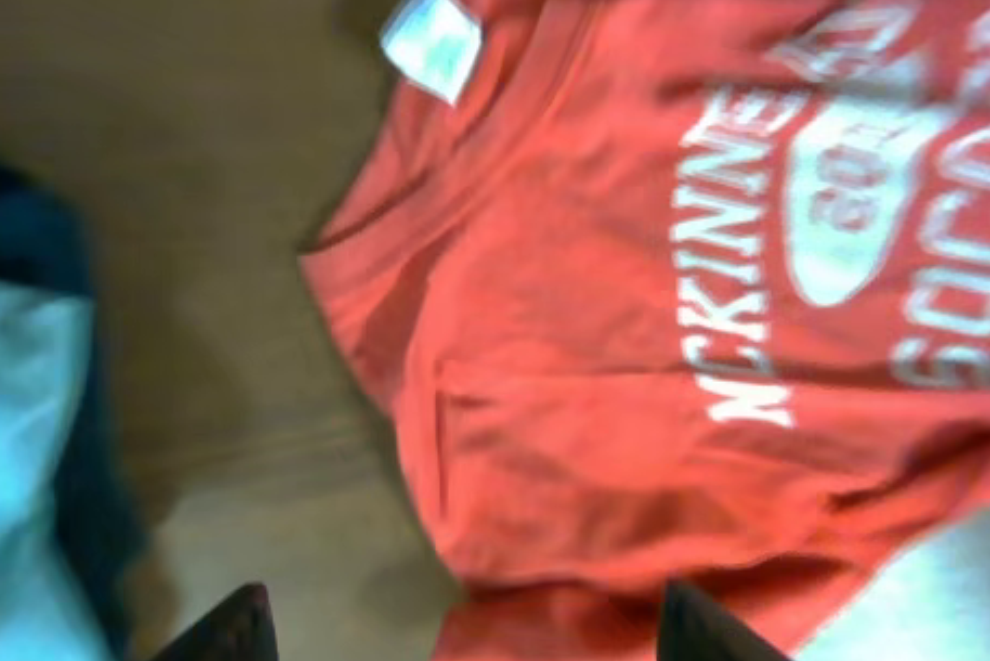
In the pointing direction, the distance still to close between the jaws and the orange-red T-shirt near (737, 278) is 23.7 cm.
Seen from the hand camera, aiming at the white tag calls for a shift up.
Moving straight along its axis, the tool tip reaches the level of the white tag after 24.2 cm.
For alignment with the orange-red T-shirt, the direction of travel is right.
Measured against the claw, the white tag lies left.
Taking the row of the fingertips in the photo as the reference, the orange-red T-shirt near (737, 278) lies above it.
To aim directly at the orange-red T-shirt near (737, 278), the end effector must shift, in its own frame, down.
